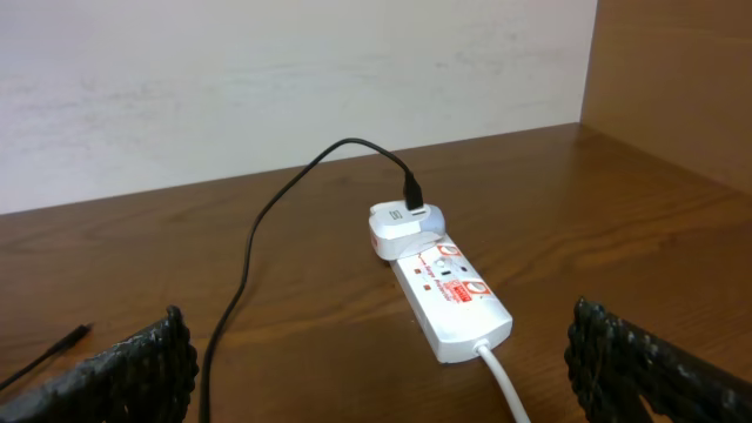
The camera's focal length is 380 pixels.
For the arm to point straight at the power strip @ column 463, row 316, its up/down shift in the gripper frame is 12 centimeters down.
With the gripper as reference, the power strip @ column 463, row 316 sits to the right.
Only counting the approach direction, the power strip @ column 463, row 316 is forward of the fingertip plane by 16 centimeters.
